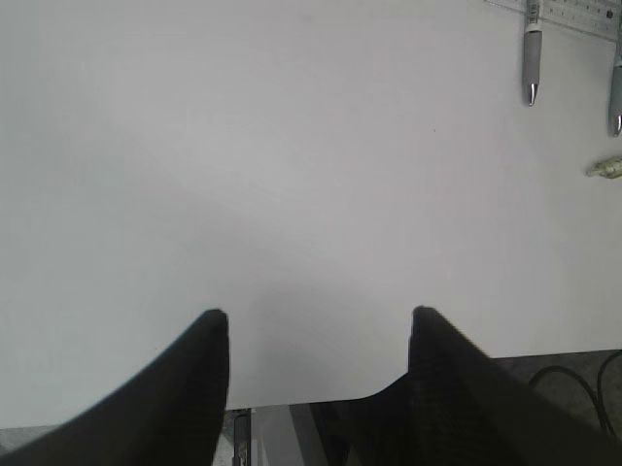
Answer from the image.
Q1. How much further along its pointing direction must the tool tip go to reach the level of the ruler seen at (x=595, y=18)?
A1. About 31.0 centimetres

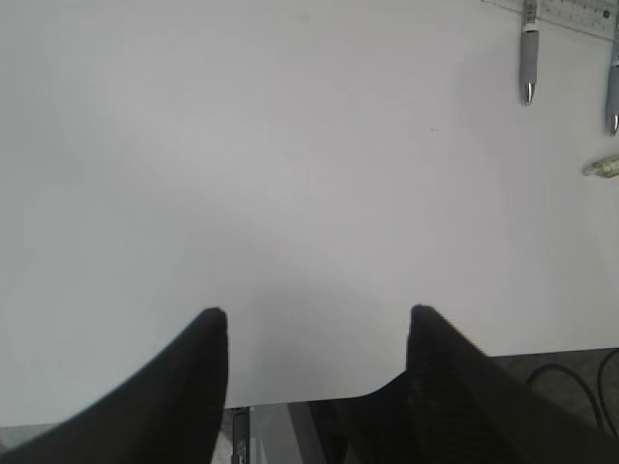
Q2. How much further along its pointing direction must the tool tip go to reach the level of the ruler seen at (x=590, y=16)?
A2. About 30.9 centimetres

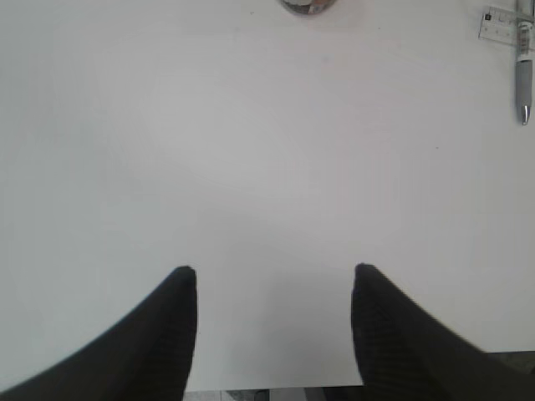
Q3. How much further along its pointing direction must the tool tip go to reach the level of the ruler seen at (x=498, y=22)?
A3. About 29.2 centimetres

